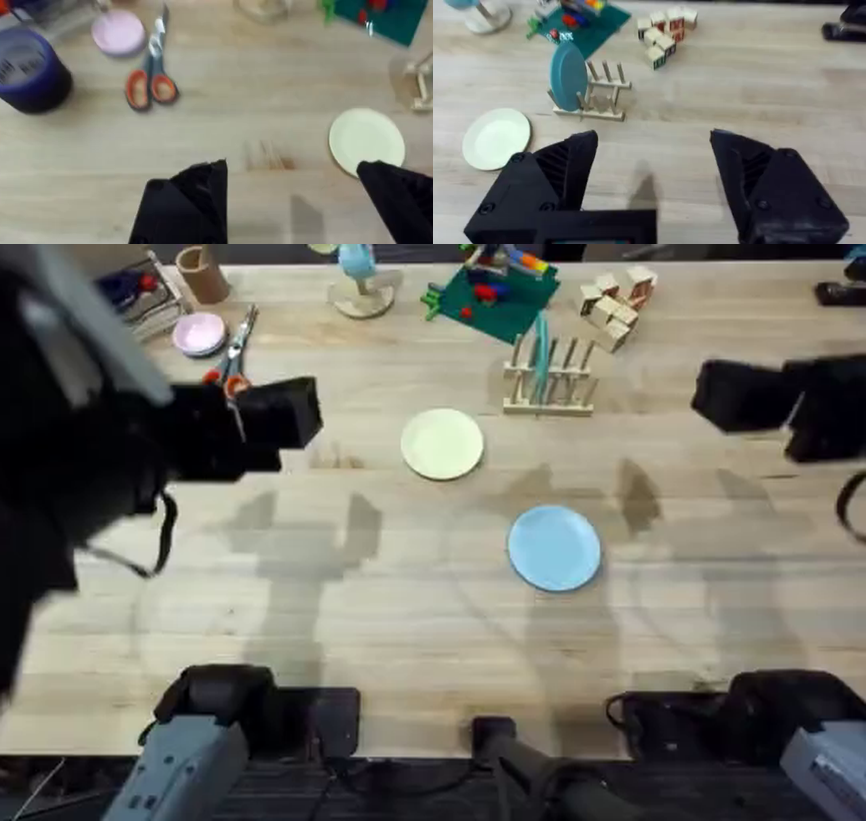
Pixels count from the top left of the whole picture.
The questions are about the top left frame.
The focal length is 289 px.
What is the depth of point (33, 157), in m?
0.408
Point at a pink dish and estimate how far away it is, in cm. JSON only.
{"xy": [118, 33], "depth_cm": 47.8}
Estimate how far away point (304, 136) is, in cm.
44.2
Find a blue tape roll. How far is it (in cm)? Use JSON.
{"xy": [19, 68], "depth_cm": 41.0}
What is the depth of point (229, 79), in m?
0.470
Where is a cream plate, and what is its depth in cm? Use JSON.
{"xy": [366, 141], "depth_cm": 44.5}
